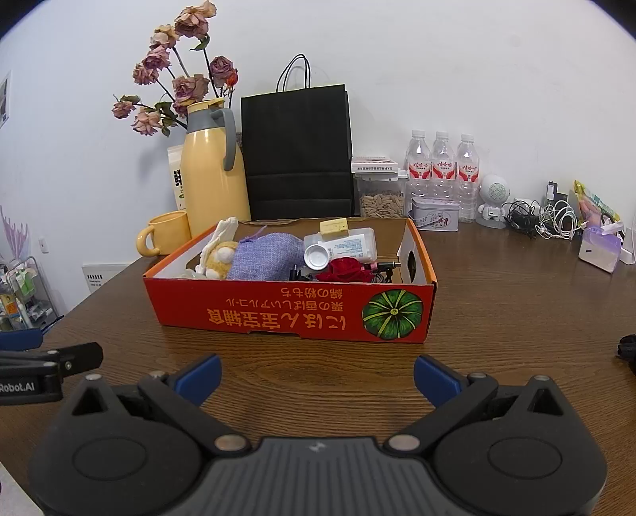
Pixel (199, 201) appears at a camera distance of 54.5 centimeters.
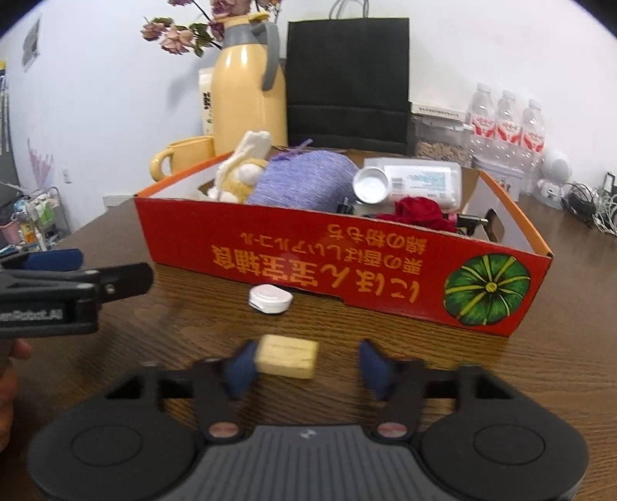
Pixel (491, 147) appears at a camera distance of 46.4 centimeters.
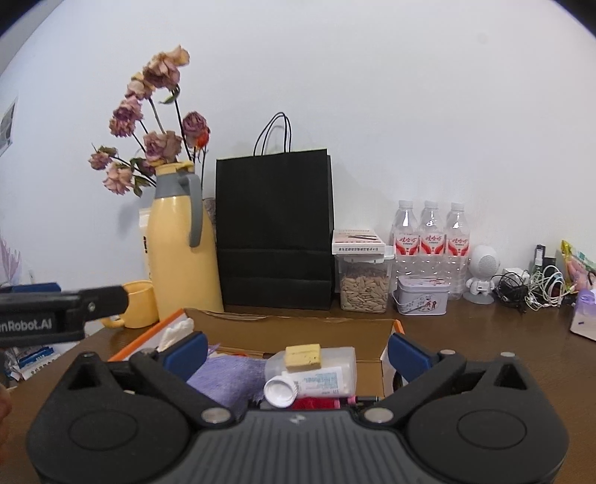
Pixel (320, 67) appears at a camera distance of 54.0 centimeters.
